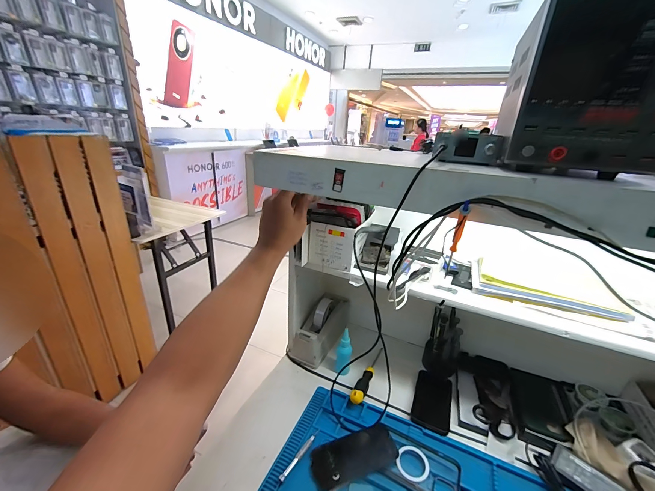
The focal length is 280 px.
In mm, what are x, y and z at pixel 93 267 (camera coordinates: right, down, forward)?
(-1001, 96, 1196)

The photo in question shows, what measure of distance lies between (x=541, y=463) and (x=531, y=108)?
1.883 feet

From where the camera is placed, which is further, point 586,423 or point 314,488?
point 586,423

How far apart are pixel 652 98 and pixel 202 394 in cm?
56.2

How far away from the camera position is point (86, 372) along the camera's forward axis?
116.5 cm

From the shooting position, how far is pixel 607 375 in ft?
2.048

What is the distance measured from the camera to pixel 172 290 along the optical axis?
1.586 meters

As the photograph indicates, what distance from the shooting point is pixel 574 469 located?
0.471 metres

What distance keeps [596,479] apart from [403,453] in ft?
1.001

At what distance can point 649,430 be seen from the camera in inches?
20.25

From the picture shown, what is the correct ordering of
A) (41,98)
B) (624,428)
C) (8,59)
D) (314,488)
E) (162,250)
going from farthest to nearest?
(41,98) > (8,59) > (162,250) > (624,428) > (314,488)

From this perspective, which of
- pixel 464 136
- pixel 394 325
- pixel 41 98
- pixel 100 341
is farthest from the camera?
pixel 41 98

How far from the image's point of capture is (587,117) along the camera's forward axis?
29.9cm

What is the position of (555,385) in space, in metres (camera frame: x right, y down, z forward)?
(0.527, 0.323, 0.645)

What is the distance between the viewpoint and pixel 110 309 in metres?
1.300

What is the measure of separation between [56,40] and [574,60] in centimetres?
288.3

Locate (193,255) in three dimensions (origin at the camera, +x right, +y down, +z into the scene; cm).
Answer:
(-79.4, 5.7, 166.0)

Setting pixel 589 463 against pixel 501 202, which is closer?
pixel 501 202

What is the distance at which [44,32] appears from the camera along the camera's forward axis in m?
1.824

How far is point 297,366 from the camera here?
0.681 meters

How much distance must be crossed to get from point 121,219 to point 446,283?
1.322 metres

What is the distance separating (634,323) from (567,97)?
0.379m

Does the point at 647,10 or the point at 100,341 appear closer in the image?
the point at 647,10
